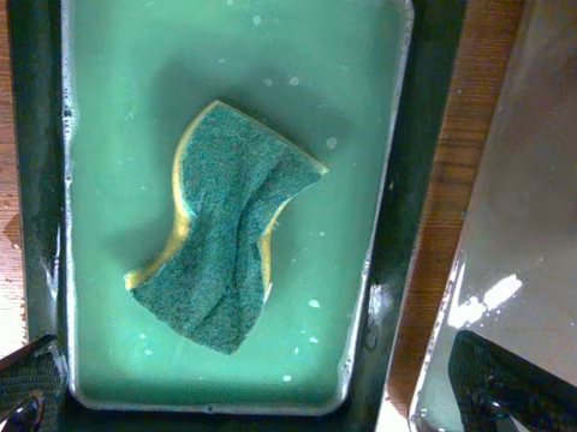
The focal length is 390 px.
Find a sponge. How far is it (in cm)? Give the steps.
Location: (218, 228)
Opposite edges: (172, 329), (267, 127)
Size in pixels = √((267 − 172)² + (329 − 127)²) = 223 px
Real size ≈ 11.8 cm
Depth = focal length × real size ÷ size in pixels = 390 × 11.8 ÷ 223 = 20.6 cm
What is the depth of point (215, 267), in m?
0.208
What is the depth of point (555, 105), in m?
0.222
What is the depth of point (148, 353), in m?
0.239
